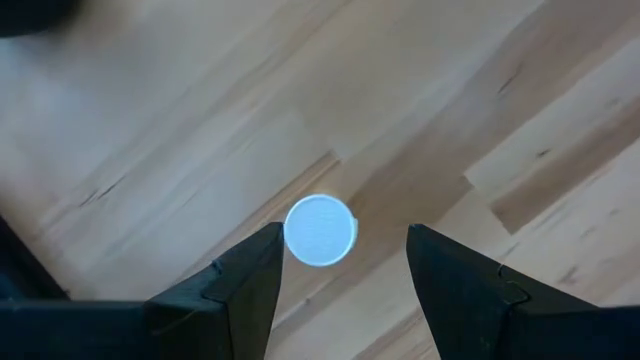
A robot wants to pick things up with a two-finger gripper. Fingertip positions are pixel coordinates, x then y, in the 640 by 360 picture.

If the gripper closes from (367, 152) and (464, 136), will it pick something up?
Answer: No

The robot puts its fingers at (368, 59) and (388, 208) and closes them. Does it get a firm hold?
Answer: No

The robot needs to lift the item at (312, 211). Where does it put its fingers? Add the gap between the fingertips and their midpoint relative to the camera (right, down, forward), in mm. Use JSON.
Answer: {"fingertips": [[277, 206], [374, 228]], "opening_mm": 50, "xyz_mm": [2, 18, 165]}

